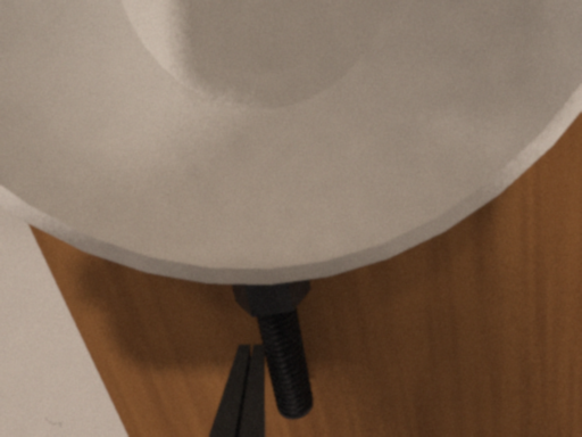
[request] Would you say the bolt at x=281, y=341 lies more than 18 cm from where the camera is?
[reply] No.
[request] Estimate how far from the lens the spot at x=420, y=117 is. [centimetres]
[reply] Approximately 7.7 cm.
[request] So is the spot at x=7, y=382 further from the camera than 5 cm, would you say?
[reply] Yes.
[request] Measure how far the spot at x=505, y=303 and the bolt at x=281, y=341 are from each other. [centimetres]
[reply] Approximately 7.4 cm.
